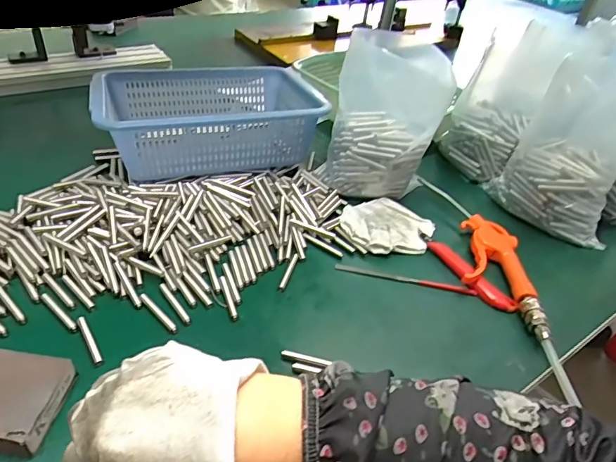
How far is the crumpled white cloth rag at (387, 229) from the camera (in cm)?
57.3
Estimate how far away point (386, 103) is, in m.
0.54
